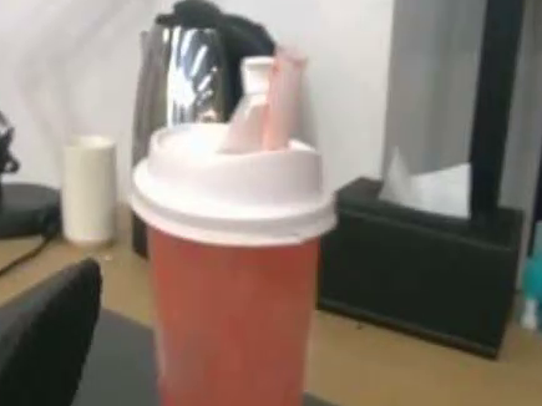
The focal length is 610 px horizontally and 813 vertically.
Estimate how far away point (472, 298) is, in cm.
59.9
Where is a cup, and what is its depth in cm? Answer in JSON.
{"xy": [90, 157], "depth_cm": 74.7}
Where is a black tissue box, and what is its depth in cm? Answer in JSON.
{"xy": [414, 272], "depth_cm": 61.6}
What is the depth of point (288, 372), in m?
0.260
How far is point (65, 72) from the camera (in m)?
1.016
